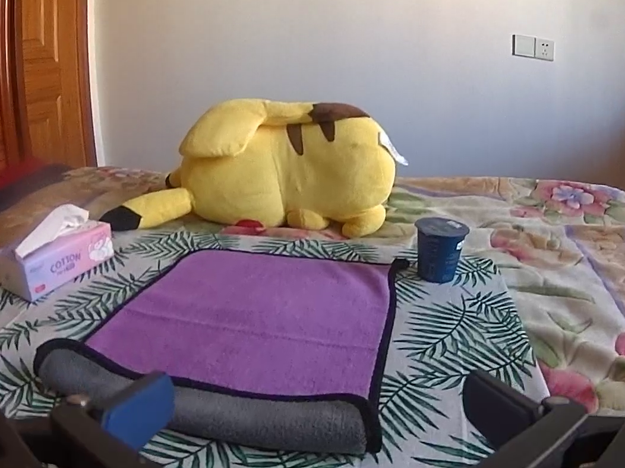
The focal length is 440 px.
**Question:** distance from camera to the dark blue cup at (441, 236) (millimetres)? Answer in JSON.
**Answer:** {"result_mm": 497}

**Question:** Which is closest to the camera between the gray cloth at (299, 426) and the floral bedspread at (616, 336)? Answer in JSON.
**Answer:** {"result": "gray cloth"}

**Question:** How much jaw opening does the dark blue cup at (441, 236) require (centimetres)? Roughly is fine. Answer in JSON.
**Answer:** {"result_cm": 5}

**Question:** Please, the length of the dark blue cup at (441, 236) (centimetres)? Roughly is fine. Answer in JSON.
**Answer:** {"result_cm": 8}

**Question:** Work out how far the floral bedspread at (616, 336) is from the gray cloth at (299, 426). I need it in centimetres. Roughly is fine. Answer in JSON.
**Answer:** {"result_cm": 40}

